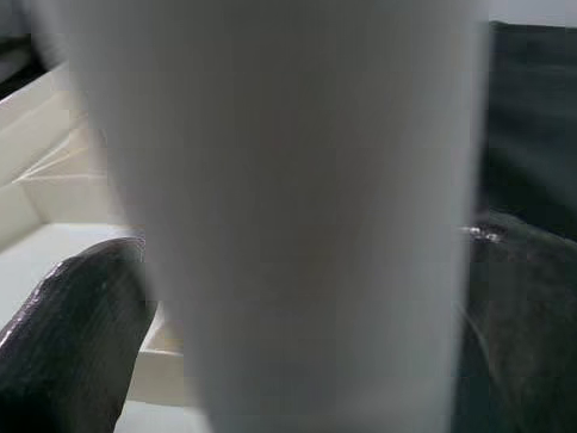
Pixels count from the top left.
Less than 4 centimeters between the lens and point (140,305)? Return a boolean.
False
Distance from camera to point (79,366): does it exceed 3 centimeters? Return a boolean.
True
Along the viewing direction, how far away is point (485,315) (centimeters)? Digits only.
8
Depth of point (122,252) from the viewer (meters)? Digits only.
0.08
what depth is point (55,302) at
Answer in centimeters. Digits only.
7
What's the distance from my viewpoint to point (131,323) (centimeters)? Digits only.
8
